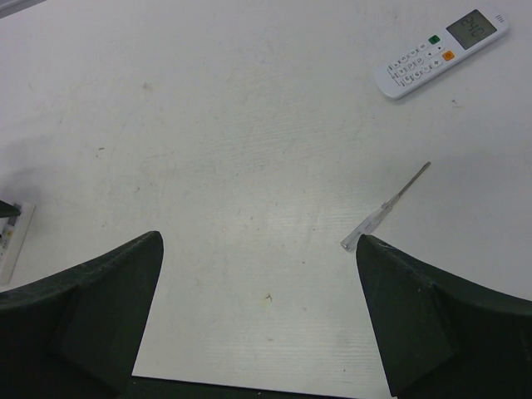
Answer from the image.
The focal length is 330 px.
Sideways adjustment for the white air-conditioner remote at [453, 43]?
A. left by 21.2 cm B. right by 21.2 cm
B
How far does the hand have to reach forward to get level with the white air-conditioner remote at [453, 43]?
A. 15.0 cm B. 27.9 cm C. 8.0 cm D. 52.0 cm
B
